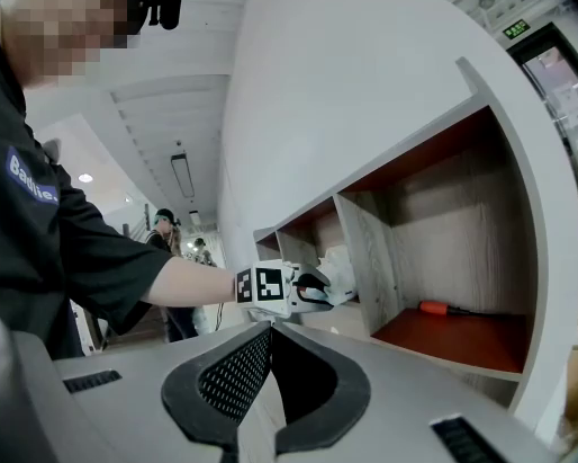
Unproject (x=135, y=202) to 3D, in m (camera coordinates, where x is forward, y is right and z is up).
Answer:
(3.557, -4.150, 0.833)

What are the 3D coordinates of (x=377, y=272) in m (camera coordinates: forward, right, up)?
(0.299, 0.166, -0.074)

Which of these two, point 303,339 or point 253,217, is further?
point 253,217

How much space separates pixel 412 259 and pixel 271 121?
788mm

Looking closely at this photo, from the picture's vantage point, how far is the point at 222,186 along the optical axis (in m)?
2.37

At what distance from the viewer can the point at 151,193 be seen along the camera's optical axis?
2172 millimetres

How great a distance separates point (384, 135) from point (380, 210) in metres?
0.16

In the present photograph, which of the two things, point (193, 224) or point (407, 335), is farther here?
point (193, 224)

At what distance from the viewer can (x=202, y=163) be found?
2247 millimetres

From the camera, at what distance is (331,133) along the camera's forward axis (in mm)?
442

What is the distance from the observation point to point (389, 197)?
333 millimetres

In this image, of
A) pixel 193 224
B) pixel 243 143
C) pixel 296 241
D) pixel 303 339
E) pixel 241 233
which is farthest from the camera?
pixel 193 224

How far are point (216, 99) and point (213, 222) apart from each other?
3.00 m

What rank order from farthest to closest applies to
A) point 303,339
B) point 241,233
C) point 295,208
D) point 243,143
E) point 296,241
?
point 241,233
point 243,143
point 295,208
point 296,241
point 303,339

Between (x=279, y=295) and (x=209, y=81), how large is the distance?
1.90 metres

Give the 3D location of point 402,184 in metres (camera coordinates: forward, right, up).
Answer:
(0.302, 0.223, 0.093)

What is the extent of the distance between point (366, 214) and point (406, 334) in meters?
0.22

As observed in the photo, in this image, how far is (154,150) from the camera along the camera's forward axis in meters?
1.64

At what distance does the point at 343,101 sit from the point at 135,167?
8.030 ft

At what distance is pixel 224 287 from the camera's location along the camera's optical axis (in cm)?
30.1

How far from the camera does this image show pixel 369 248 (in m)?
0.30

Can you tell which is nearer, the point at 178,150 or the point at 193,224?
the point at 178,150

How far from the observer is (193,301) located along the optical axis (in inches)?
11.26
